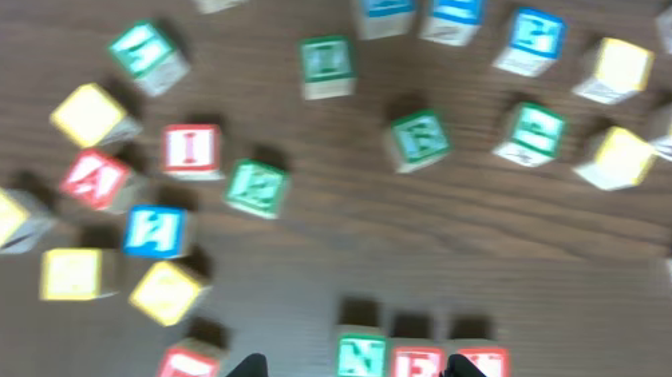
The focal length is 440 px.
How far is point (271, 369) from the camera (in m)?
0.292
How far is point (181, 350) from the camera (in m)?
0.260
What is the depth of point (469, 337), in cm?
30.3
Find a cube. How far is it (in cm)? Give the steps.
Position in the image: (90, 118)
Endpoints: (75, 143), (115, 102)
Apparent size = sqrt((115 - 75)^2 + (143 - 102)^2) = 57 px
True size ≈ 3.5 cm
Depth = focal length * true size / apparent size = 440 * 3.5 / 57 = 27.0 cm
